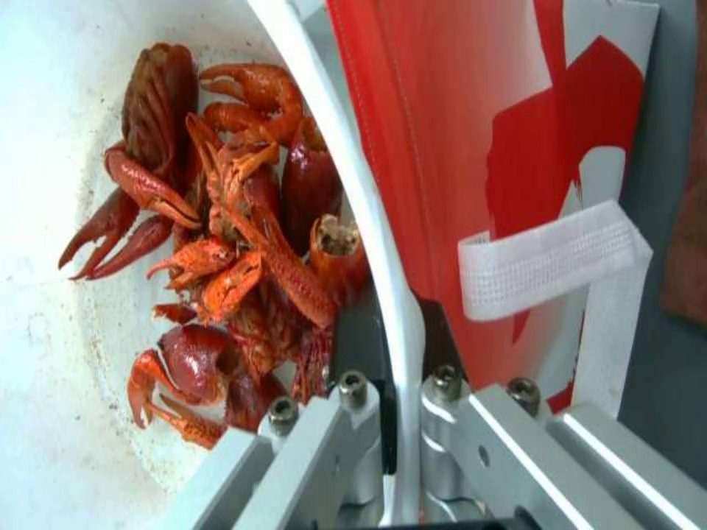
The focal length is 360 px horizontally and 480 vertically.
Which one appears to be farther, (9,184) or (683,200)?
(683,200)

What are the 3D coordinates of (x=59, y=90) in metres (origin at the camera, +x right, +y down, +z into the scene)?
(-0.139, -0.062, 0.167)

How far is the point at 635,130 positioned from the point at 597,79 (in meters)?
0.090

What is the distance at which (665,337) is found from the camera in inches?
12.10

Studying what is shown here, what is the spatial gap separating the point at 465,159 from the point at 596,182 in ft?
0.446

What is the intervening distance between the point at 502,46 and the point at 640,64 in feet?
0.495

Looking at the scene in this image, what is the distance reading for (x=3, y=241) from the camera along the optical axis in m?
0.176

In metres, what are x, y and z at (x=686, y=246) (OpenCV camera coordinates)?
(0.255, -0.012, 0.275)

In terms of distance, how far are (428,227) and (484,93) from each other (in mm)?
67

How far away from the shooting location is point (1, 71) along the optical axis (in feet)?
0.513

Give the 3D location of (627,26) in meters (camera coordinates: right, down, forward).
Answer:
(0.193, -0.128, 0.252)

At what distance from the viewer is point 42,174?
0.571 ft

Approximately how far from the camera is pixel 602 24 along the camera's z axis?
0.784 ft

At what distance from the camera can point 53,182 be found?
0.177 metres

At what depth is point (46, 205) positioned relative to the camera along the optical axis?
178 millimetres

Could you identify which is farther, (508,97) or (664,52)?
(664,52)

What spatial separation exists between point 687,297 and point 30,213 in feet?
1.418

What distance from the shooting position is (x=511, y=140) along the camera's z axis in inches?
8.42

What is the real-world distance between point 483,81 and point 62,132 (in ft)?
0.709

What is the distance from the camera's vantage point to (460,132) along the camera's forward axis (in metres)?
0.194

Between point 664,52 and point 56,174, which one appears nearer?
point 56,174
